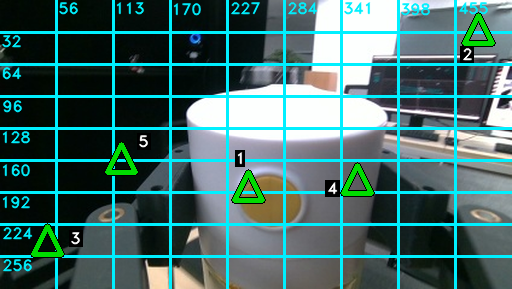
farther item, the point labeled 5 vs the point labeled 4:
The point labeled 5
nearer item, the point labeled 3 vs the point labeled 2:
The point labeled 3
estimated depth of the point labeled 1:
6.8 centimeters
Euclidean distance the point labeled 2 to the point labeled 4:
346.6 centimeters
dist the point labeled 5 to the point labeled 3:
44.8 centimeters
